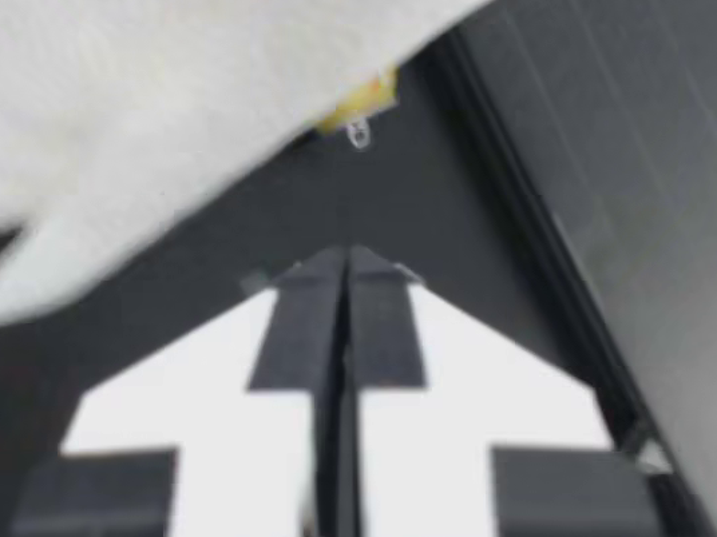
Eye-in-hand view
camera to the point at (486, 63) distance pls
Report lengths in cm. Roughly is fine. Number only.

61

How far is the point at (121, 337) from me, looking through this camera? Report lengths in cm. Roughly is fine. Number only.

39

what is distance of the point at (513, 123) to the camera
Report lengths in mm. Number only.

621

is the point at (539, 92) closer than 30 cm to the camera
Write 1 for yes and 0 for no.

0

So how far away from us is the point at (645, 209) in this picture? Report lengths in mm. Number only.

655

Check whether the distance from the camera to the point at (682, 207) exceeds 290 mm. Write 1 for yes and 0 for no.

1

